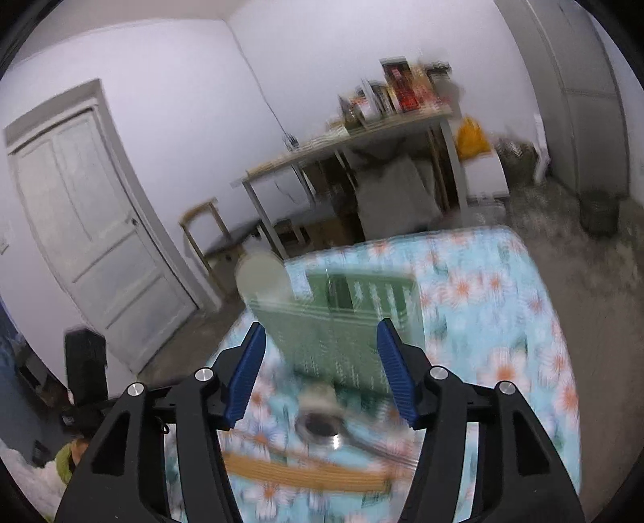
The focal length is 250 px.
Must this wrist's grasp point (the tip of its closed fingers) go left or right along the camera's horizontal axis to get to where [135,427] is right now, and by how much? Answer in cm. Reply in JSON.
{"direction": "left", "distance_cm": 5.5}

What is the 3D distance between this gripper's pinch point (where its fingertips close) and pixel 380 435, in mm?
177

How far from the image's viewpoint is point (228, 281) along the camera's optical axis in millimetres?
1787

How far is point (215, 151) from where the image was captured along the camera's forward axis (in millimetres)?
1716

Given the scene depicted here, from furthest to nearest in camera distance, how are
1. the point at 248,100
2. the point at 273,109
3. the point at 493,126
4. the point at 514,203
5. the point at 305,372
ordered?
the point at 273,109 > the point at 248,100 > the point at 493,126 > the point at 514,203 > the point at 305,372

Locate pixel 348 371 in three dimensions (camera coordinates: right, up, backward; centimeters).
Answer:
(3.3, -11.7, -25.9)

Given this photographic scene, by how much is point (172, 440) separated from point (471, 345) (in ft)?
1.517

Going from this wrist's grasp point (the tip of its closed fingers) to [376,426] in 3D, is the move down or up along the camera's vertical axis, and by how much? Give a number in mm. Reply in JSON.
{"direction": "down", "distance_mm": 138}

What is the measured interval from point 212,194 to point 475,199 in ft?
6.173

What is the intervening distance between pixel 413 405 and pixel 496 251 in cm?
38.9

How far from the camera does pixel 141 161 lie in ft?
4.018

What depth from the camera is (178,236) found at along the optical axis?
147.5 cm

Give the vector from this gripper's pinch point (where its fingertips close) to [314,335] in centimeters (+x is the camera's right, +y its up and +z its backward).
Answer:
(-0.6, -3.3, -11.3)

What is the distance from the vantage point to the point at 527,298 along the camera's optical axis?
249 millimetres

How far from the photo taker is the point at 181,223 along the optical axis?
4.591ft

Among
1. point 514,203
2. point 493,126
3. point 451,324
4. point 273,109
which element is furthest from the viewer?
point 273,109

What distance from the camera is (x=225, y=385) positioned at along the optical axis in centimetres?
7.7

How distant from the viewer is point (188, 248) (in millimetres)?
1537

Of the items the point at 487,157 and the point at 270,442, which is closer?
the point at 270,442

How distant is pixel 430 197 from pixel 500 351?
136.9 cm

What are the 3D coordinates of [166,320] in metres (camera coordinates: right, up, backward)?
(-1.153, -0.406, -1.587)

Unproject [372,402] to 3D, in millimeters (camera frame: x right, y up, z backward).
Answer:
(62, -158, -252)

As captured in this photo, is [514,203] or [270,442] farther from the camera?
[514,203]

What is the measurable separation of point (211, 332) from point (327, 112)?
2.114 meters

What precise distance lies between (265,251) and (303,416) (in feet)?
6.620

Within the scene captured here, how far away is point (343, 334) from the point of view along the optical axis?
21.5 centimetres

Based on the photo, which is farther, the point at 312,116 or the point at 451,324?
the point at 312,116
